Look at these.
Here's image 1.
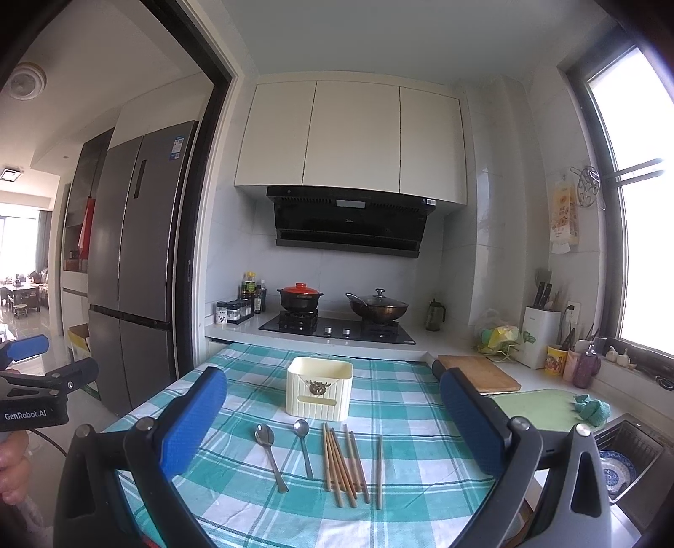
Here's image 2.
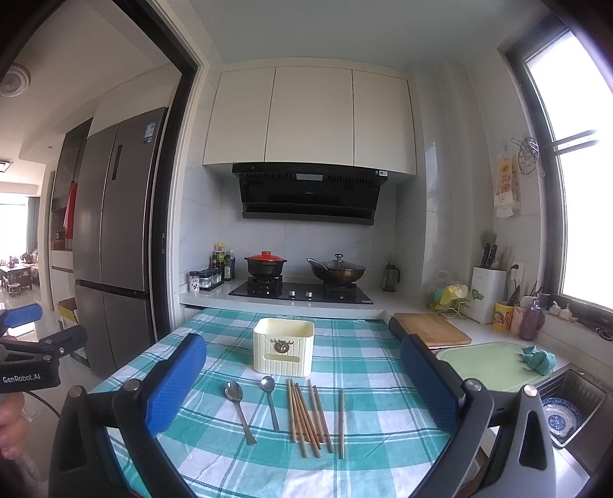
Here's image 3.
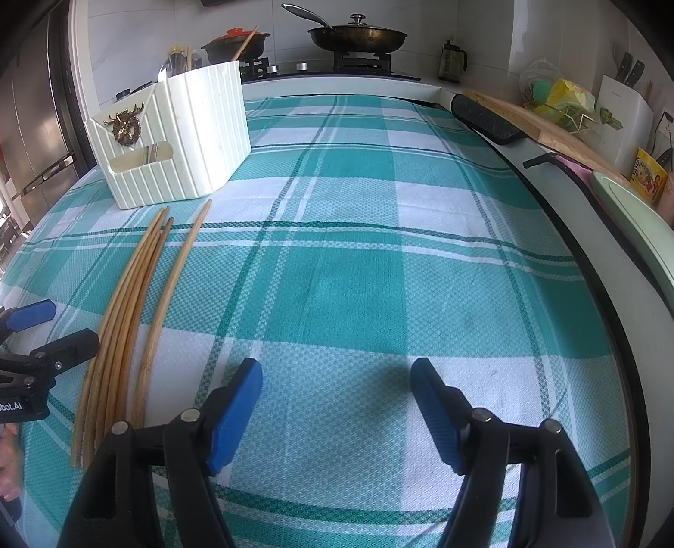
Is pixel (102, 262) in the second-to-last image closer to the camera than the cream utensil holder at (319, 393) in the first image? no
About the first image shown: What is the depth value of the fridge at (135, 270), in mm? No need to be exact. 1060 mm
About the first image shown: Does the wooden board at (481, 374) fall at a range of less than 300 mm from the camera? no
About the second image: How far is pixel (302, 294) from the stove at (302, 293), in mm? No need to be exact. 21 mm
